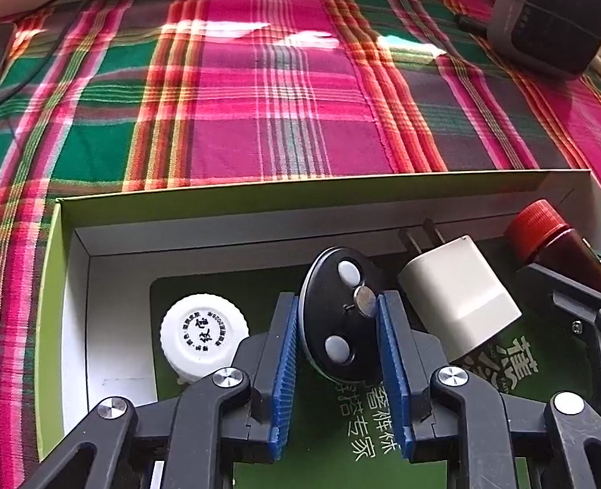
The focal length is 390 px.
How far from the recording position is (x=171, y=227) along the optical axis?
0.127m

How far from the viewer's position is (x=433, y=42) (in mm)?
266

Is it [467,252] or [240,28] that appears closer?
[467,252]

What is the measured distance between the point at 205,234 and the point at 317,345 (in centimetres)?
5.6

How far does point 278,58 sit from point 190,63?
0.054 m

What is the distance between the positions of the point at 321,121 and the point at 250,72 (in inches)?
2.15

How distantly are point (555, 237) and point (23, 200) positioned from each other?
0.228 metres

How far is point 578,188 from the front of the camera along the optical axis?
0.539 ft

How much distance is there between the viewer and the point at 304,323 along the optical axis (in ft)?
0.359

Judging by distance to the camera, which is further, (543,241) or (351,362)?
(543,241)

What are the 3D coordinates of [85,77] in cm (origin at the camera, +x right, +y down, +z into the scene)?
(-12.8, -9.3, 18.4)

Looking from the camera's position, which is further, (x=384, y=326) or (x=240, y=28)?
(x=240, y=28)

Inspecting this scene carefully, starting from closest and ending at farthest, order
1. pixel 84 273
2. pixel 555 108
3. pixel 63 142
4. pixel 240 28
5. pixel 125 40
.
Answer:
pixel 84 273, pixel 63 142, pixel 125 40, pixel 240 28, pixel 555 108

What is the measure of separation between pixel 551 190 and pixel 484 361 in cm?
9.5

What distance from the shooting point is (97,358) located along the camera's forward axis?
0.376ft

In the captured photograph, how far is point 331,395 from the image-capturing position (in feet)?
0.399

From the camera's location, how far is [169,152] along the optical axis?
16.5 cm

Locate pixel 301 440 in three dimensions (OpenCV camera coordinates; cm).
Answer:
(-0.1, 6.3, 11.3)

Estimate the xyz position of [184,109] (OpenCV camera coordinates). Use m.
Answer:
(-0.060, -0.066, 0.180)

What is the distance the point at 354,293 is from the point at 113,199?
8.2 cm

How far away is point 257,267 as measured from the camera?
14.3 cm

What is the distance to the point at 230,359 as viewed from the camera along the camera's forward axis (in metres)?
0.106

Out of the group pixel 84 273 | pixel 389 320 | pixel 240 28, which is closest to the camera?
pixel 389 320
